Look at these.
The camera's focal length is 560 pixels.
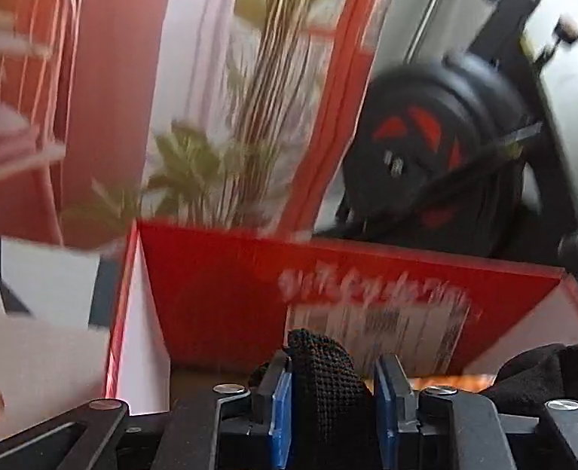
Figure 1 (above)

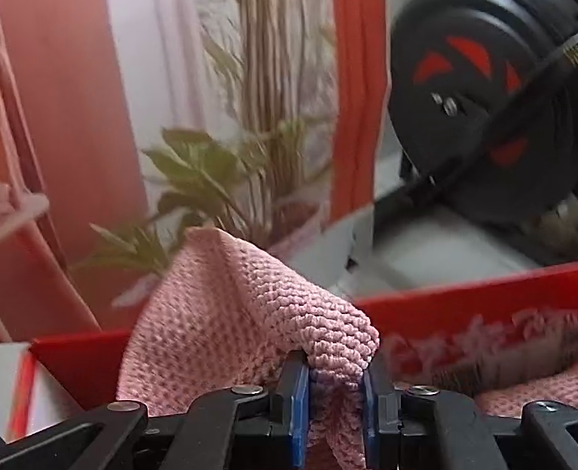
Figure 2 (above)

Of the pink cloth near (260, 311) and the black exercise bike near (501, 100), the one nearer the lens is the pink cloth.
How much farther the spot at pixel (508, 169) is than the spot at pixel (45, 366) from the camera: 30.7 in.
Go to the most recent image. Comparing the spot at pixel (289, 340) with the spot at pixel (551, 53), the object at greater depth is the spot at pixel (551, 53).
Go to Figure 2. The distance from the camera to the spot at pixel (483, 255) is 43.5 in.
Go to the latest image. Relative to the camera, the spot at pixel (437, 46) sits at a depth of 38.5 in.
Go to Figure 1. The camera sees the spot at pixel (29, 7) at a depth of 21.0 in.
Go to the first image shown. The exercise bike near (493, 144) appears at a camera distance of 38.8 in.
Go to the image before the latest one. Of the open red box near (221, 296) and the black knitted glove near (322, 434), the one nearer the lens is the black knitted glove.
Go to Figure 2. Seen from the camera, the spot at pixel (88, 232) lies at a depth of 24.6 in.
